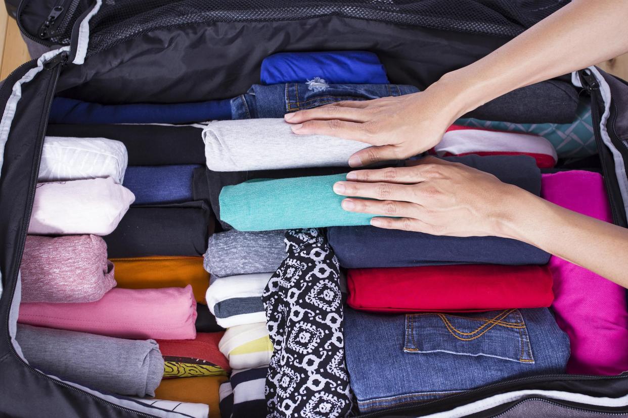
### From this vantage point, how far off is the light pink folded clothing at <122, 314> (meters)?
0.657

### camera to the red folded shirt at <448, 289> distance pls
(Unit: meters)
0.624

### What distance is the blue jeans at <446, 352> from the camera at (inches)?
23.9

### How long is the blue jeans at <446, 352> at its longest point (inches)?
9.2

